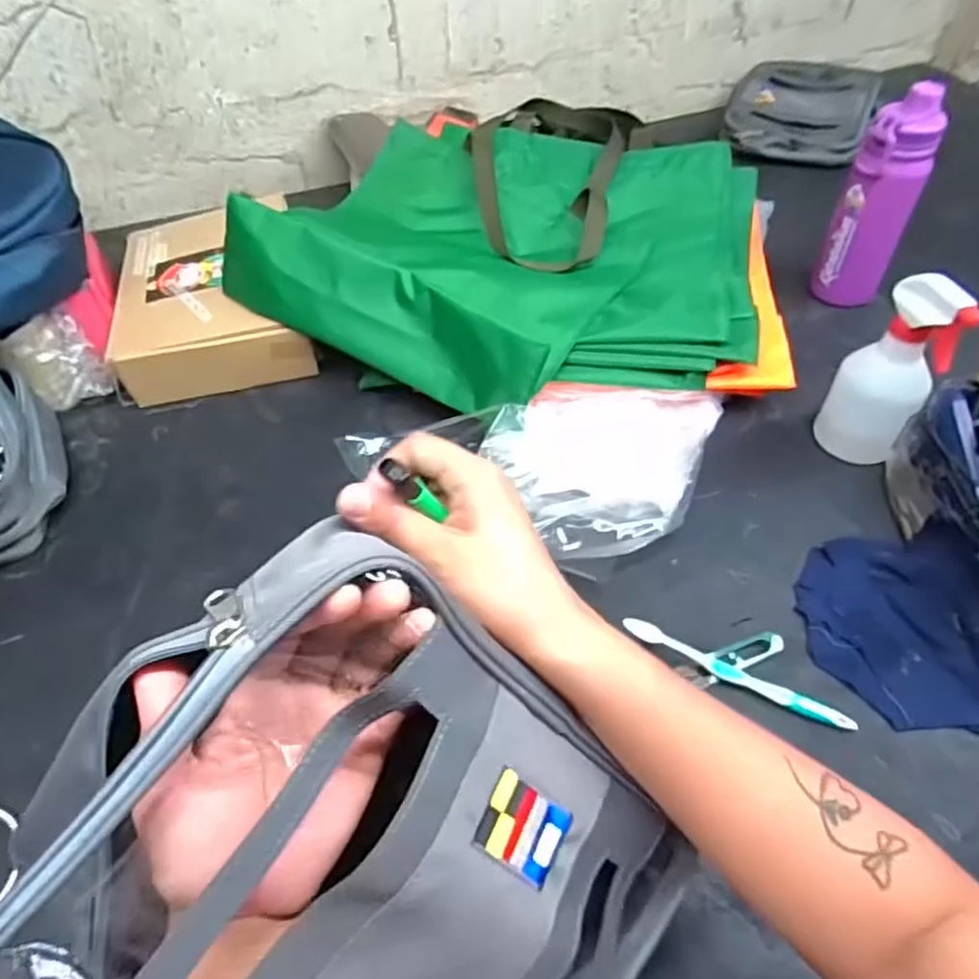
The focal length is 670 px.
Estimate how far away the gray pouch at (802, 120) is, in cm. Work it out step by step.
Opposite edges: (723, 113), (873, 113)
True size parallel to the image plane ≈ 25.4 cm
Size in the image = 873 - 723 = 150 px
Distance = focal length * true size / size in the image = 670 * 25.4 / 150 = 113.5 cm
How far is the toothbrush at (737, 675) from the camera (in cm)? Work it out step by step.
Opposite edges: (623, 628), (851, 718)
True size parallel to the image plane ≈ 18.8 cm
Size in the image = sqrt((851 - 623)^2 + (718 - 628)^2) = 245 px
Distance = focal length * true size / size in the image = 670 * 18.8 / 245 = 51.4 cm
